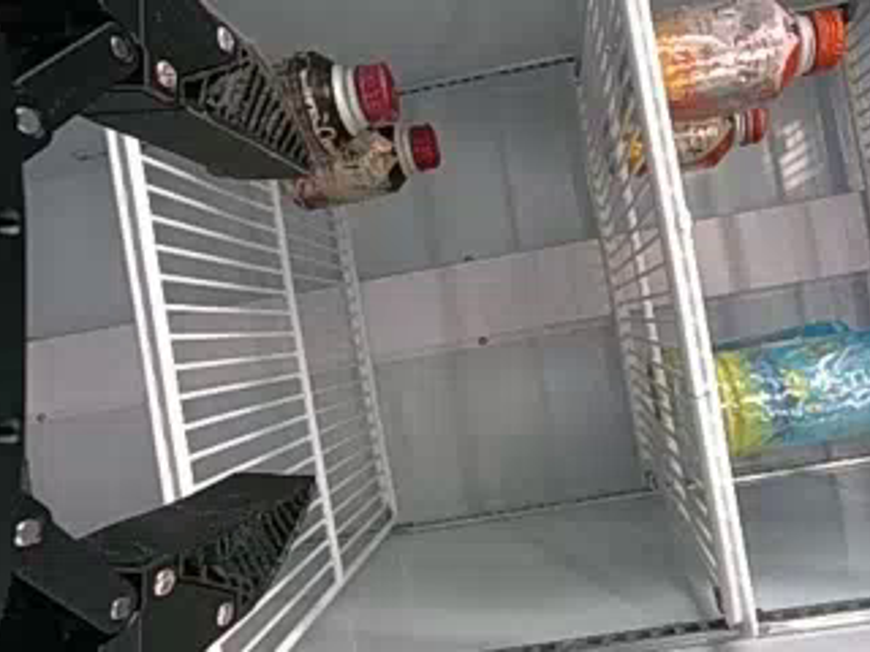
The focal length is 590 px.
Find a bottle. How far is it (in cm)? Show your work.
Position in the image: (392, 153)
Edge pixels: (285, 187), (435, 146)
Apparent size = sqrt((435 - 285)^2 + (187 - 146)^2) = 156 px
Real size: about 12.9 cm
Distance from the camera = focal length * real size / apparent size = 590 * 12.9 / 156 = 48.8 cm
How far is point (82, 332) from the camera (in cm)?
68.6
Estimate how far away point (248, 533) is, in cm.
13.6
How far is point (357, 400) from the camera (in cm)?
64.0
